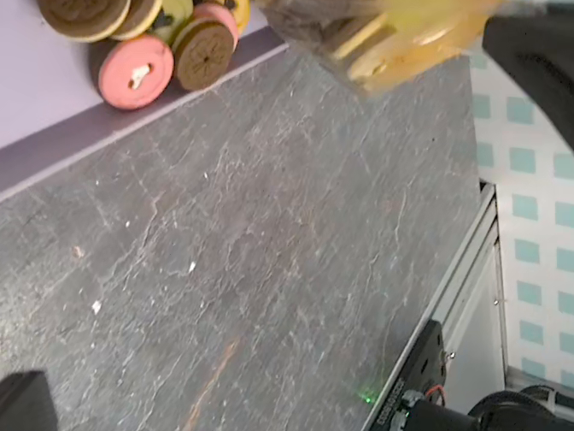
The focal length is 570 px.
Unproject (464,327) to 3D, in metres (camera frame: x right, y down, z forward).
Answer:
(0.192, 0.105, 0.643)

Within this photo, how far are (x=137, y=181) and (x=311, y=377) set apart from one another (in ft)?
0.664

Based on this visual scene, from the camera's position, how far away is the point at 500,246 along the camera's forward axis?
748 mm

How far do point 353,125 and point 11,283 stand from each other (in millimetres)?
248

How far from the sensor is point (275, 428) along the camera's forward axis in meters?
0.375

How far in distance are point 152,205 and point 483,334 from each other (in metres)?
0.563

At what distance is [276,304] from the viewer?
0.355m

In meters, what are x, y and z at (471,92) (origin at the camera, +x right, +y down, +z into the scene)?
(0.203, -0.127, 0.606)

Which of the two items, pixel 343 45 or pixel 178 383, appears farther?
pixel 178 383

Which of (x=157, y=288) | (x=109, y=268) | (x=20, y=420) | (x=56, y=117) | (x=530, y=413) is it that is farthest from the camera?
(x=530, y=413)

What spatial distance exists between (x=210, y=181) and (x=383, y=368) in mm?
267

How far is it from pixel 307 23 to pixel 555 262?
588 millimetres

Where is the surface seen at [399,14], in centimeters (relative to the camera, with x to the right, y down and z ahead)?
(4.5, -7.6, 21.7)

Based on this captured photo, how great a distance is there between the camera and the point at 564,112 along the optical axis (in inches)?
8.48

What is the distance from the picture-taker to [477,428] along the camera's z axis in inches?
18.46

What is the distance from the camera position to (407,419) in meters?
0.497

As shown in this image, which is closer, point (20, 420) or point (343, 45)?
point (20, 420)

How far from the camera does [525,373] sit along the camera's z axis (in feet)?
2.716

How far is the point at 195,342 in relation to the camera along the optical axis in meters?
0.303

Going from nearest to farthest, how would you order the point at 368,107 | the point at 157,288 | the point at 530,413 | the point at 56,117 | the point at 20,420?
the point at 20,420, the point at 56,117, the point at 157,288, the point at 368,107, the point at 530,413

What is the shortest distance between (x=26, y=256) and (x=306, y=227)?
18.5 cm

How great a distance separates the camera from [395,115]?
45.6 centimetres

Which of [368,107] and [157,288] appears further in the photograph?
[368,107]
